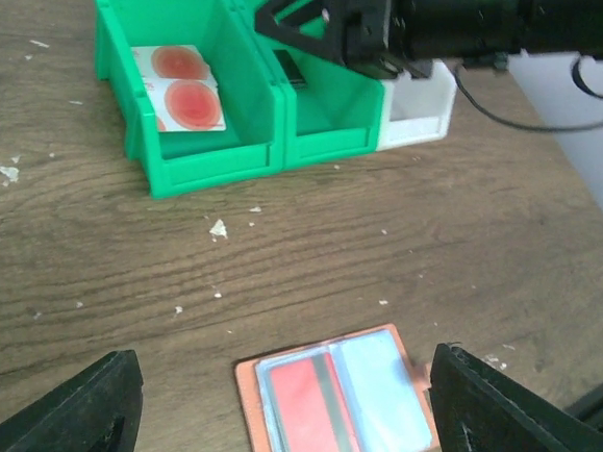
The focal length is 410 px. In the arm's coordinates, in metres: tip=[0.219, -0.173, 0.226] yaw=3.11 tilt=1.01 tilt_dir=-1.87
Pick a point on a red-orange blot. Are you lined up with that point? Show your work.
Red-orange blot: pixel (174, 61)
Spot straight below the gripper: (161, 429)
Gap right in the image: about -0.036 m (measured parallel to the ground, though from here the point appears right of the landing spot)
Gap up in the image: about 0.316 m
Image right, in the arm's axes = (cos(yaw), sin(yaw)) = (cos(3.11), sin(3.11)) = (-1.000, 0.032)
Image up, in the arm's axes = (-sin(yaw), cos(yaw)) = (-0.032, -1.000)
Move = gap right * image right + gap up * image up = -0.036 * (-1.000, 0.032) + 0.316 * (-0.032, -1.000) = (0.026, -0.317) m
Target = tip + move = (0.219, -0.173) + (0.026, -0.317) = (0.245, -0.490) m
Distance to move = sqrt(0.026^2 + (-0.317)^2) = 0.318 m
Lined up (within 0.02 m)? 0.318 >= 0.02, so no
